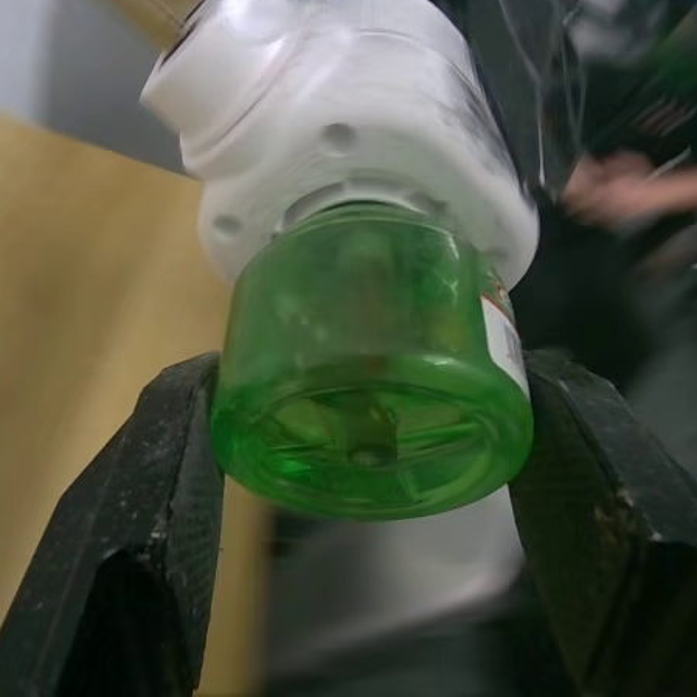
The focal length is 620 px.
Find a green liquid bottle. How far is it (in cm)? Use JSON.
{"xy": [370, 401], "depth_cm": 7.2}
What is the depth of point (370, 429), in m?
0.07
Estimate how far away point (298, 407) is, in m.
0.07
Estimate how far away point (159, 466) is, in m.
0.07
